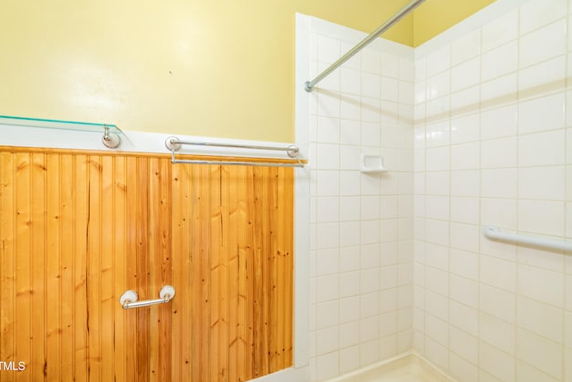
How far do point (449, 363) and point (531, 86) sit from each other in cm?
149

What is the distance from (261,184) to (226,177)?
0.58 ft

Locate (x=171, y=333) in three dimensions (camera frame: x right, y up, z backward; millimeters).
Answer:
(-509, -632, -981)

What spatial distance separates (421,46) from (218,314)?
1.97 meters

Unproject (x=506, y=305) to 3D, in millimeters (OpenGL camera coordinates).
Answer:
(1047, -543, -1054)

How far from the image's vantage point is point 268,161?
1.13 m

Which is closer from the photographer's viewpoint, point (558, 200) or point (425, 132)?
point (558, 200)

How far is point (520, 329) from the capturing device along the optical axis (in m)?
1.01

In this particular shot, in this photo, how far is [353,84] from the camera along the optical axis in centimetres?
128

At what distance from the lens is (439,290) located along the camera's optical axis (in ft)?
4.37

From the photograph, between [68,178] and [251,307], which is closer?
[68,178]

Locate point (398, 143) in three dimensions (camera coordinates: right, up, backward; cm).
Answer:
(72, 30, -142)

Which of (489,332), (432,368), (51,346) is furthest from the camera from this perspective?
(432,368)

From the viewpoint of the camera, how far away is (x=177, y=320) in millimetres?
989

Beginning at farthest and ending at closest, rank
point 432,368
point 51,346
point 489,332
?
point 432,368 > point 489,332 > point 51,346

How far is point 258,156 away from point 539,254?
1317 millimetres

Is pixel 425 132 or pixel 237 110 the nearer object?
pixel 237 110

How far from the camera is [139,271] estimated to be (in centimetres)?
94

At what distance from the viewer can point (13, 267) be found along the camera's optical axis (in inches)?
31.6

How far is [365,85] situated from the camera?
4.32ft

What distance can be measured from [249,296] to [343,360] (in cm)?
70

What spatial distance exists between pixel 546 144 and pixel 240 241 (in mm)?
1397

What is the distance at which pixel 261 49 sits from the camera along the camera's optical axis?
1.11 m
